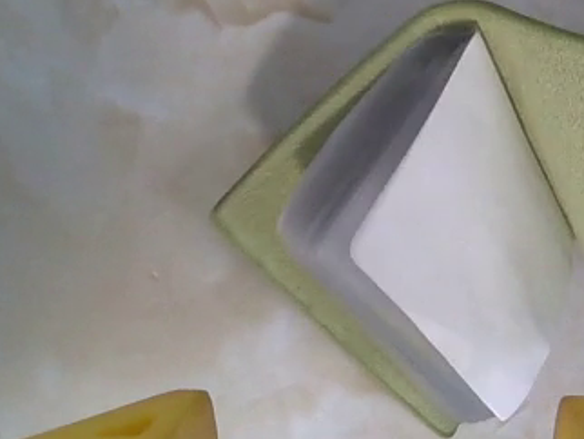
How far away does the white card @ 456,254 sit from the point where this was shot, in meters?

Estimated at 0.164 m.

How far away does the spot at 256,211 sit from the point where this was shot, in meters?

Estimated at 0.186 m.

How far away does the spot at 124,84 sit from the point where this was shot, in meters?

Estimated at 0.174 m.

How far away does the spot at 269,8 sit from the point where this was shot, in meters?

Estimated at 0.195 m.

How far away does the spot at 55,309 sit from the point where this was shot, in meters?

Estimated at 0.165 m.

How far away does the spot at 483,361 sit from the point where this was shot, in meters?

Estimated at 0.178 m.

